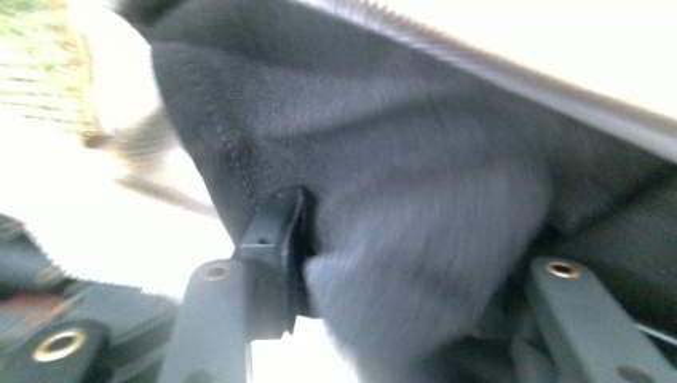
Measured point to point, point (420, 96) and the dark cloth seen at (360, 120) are 20 mm apart.
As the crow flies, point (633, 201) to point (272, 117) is 108 mm.
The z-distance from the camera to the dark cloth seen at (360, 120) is 110 mm.
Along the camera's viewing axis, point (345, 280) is 87 mm out.
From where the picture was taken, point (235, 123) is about 126 mm away.
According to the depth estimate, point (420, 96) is 102 mm from the camera.
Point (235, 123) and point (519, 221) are 97 mm apart.
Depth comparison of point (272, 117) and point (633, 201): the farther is point (272, 117).
